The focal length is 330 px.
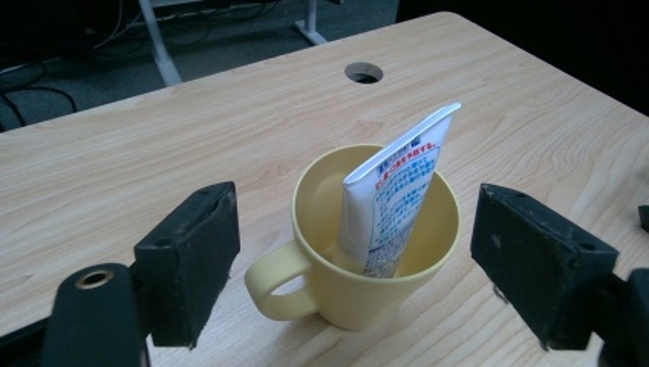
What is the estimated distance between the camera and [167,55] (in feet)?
4.77

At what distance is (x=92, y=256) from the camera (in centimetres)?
24.7

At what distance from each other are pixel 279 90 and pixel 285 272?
0.28 metres

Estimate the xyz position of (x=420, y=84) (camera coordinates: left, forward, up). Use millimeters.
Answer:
(-120, 417, 125)

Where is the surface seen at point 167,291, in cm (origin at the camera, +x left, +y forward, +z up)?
(3.2, 6.7, -2.2)

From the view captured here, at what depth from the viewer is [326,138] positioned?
34.5 centimetres

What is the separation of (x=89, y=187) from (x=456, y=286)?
316 millimetres

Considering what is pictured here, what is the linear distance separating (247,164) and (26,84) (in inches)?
62.51

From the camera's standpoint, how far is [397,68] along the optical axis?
438mm

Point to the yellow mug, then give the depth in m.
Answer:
(360, 302), 0.167 m

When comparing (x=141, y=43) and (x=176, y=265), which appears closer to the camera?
(x=176, y=265)

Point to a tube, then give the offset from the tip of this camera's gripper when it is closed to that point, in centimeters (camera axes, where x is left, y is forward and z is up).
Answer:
[395, 202], offset (-1.9, 2.2, 0.0)

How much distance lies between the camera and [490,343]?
0.740 feet

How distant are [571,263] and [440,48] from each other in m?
0.48

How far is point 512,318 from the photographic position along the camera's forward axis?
23.7cm

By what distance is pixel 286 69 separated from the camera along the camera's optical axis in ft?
1.38

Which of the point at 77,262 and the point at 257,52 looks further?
the point at 257,52

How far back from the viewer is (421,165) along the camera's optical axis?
5.32 inches

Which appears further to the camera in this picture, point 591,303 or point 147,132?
point 147,132
